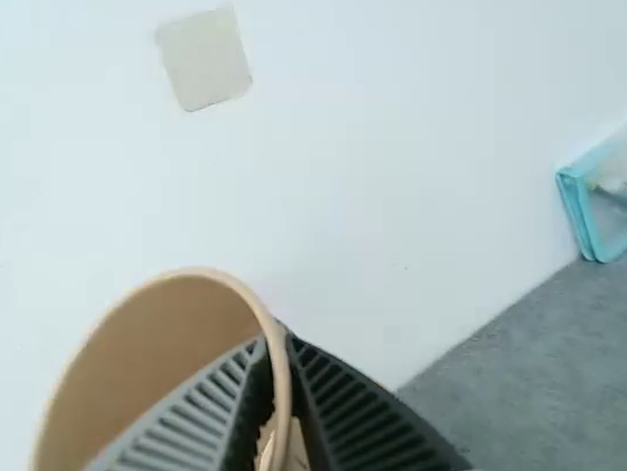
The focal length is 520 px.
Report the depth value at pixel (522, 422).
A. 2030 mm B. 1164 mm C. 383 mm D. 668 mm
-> C.
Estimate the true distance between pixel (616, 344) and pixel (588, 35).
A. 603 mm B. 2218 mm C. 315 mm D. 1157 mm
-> C.
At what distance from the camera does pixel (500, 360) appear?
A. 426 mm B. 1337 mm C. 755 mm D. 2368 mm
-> A.
